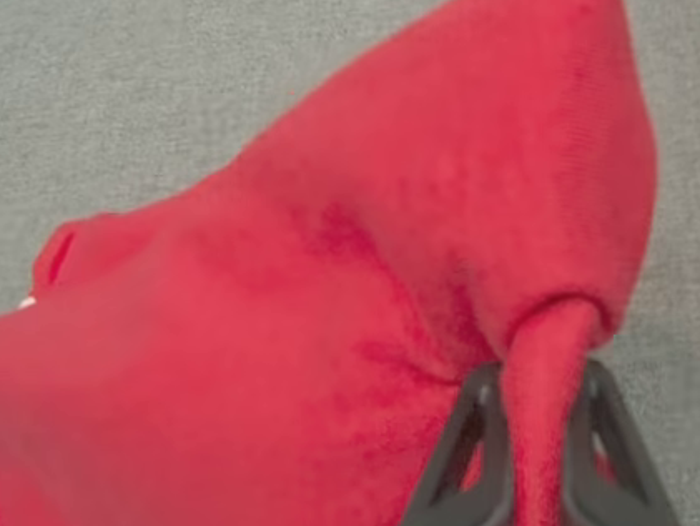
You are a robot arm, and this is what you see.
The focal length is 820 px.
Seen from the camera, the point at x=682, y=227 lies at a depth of 207 millimeters.
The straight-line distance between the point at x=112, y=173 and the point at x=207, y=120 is 35 millimeters.
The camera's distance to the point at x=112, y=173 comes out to 287 millimeters.
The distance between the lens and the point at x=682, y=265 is 202 millimeters.
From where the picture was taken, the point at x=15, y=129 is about 315 millimeters away.
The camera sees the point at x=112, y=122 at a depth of 299 millimeters.
